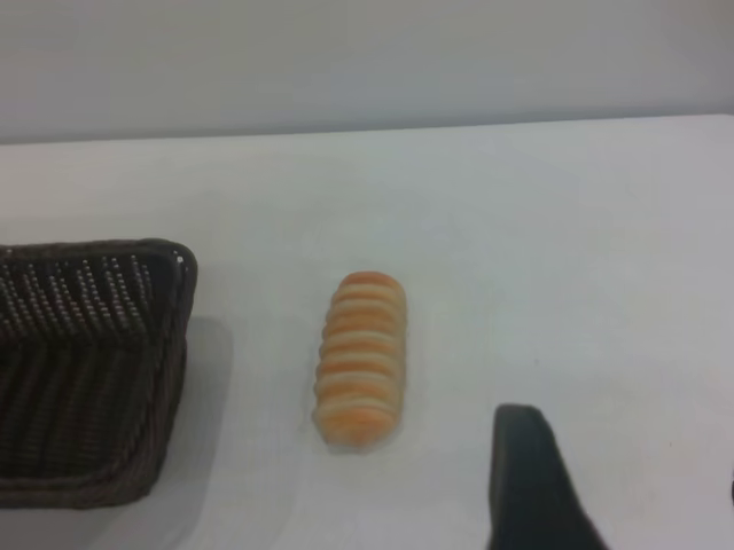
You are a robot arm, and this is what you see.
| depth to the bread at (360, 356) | 0.49 m |
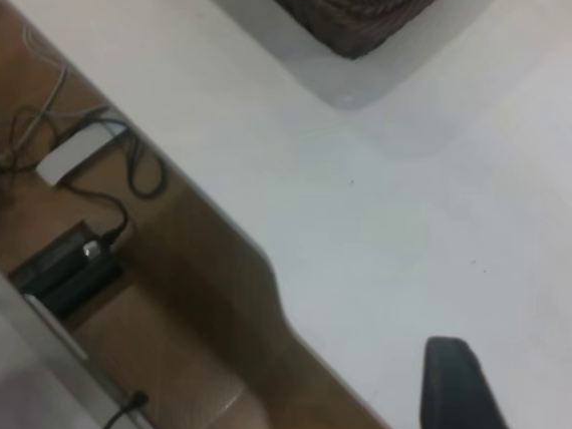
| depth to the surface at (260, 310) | 1.32 m |
